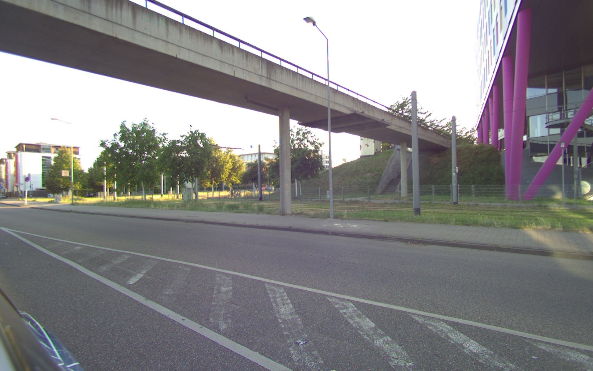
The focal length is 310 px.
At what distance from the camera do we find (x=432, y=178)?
34601 millimetres

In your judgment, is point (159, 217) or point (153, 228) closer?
point (153, 228)

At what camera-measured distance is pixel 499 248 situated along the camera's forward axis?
25.2 feet

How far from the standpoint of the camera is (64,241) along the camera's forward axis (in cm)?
912

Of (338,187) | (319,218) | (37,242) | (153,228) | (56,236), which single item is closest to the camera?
(37,242)

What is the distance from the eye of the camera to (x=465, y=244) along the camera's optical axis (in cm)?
818

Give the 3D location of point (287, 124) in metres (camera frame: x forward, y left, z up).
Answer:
(17.30, 0.26, 3.29)

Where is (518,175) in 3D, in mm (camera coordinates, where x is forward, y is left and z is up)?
(23209, -17039, 634)

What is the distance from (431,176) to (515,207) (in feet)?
52.3

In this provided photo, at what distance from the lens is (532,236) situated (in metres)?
8.85

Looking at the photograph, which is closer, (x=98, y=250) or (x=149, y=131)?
(x=98, y=250)

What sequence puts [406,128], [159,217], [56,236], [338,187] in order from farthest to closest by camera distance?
[338,187] > [406,128] > [159,217] > [56,236]

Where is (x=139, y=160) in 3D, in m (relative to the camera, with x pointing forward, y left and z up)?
(28.47, 14.12, 2.15)

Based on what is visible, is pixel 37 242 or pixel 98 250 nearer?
pixel 98 250

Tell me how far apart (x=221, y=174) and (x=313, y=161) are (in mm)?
26615

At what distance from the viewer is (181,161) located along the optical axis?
23.1m

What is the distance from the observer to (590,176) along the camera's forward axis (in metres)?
23.0

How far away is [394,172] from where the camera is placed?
42241 mm

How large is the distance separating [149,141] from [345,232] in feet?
76.1

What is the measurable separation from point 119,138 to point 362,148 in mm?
32730

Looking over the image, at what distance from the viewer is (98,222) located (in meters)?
15.2

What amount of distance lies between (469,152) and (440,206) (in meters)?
16.9

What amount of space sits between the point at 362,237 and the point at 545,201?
20335 mm
